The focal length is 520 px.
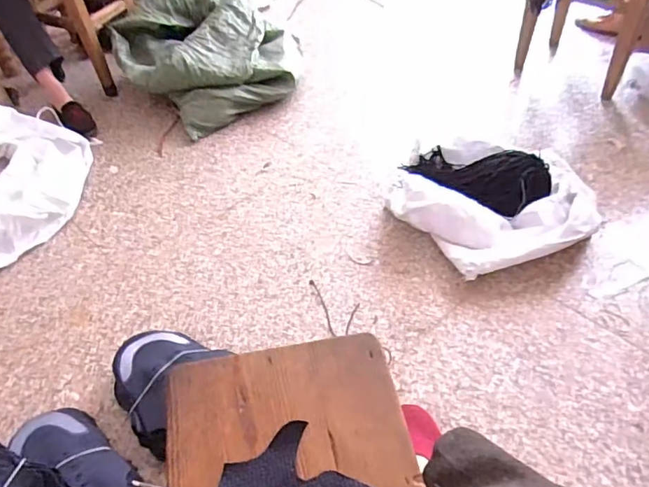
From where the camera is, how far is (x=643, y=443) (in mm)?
879

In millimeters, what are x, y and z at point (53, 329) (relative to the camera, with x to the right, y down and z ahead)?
(-584, 186, 1064)

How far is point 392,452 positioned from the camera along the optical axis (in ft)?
1.54

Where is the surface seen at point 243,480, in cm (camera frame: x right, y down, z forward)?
(-7.4, 21.6, 45.2)

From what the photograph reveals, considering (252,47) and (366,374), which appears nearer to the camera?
(366,374)

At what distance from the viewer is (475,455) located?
1.947ft

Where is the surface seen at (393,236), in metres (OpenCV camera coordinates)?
(0.159, -0.015, 1.233)

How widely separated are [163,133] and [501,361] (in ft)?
3.72

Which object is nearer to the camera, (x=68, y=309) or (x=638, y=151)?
(x=68, y=309)

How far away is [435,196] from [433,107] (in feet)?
2.03

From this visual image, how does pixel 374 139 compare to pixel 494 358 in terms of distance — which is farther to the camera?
pixel 374 139

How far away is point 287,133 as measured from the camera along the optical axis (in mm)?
1510

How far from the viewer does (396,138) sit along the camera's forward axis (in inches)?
57.69

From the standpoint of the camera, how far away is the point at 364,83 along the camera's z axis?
1700 millimetres

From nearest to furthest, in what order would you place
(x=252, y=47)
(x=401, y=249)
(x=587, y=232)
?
1. (x=587, y=232)
2. (x=401, y=249)
3. (x=252, y=47)

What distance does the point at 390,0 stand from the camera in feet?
7.02

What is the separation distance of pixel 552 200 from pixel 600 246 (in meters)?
0.16

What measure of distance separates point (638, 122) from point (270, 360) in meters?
1.36

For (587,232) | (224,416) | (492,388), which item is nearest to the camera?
(224,416)

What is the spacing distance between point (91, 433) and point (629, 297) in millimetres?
1062

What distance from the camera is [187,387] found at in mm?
519

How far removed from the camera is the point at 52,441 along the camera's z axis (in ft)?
2.65

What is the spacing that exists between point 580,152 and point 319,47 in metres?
0.95
